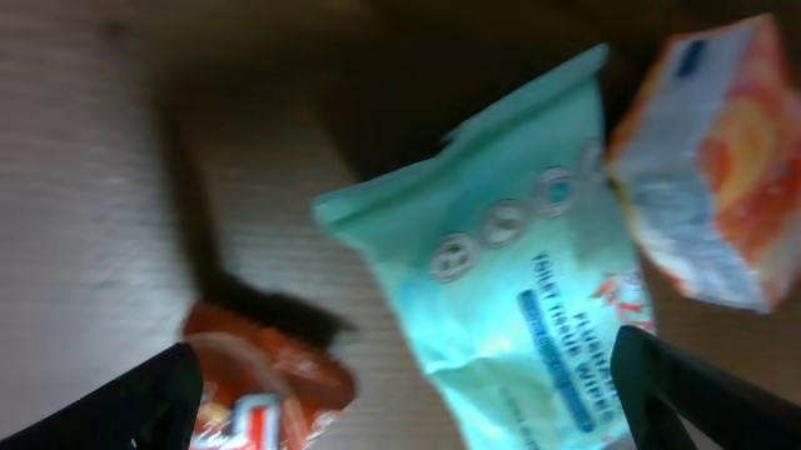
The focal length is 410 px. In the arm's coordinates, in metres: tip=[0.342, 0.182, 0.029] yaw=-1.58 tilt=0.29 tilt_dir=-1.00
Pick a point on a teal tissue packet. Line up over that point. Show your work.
Teal tissue packet: at (526, 274)
Going straight down, the gripper lands at: (368, 301)
Gap right in the image ≈ 0.039 m
Gap up in the image ≈ 0.016 m
Image right, in the arm's axes = (cos(yaw), sin(yaw)) = (cos(-1.58), sin(-1.58)) = (-0.009, -1.000)
Image up, in the arm's axes = (-sin(yaw), cos(yaw)) = (1.000, -0.009)
Move = gap right × image right + gap up × image up = 0.039 × (-0.009, -1.000) + 0.016 × (1.000, -0.009) = (0.016, -0.039) m
New position = tip + move = (0.342, 0.182) + (0.016, -0.039) = (0.358, 0.143) m
Length of the move = √(0.016² + (-0.039)²) = 0.042 m
Lined up before moving (within 0.02 m)? 0.042 ≥ 0.02, so no
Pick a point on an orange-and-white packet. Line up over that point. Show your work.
Orange-and-white packet: at (707, 174)
Going straight down, the gripper lands at: (368, 301)
Gap right in the image ≈ 0.083 m
Gap up in the image ≈ 0.044 m
Image right, in the arm's axes = (cos(yaw), sin(yaw)) = (cos(-1.58), sin(-1.58)) = (-0.009, -1.000)
Image up, in the arm's axes = (-sin(yaw), cos(yaw)) = (1.000, -0.009)
Move = gap right × image right + gap up × image up = 0.083 × (-0.009, -1.000) + 0.044 × (1.000, -0.009) = (0.043, -0.083) m
New position = tip + move = (0.342, 0.182) + (0.043, -0.083) = (0.385, 0.099) m
Length of the move = √(0.043² + (-0.083)²) = 0.093 m
Lined up before moving (within 0.02 m)? 0.093 ≥ 0.02, so no
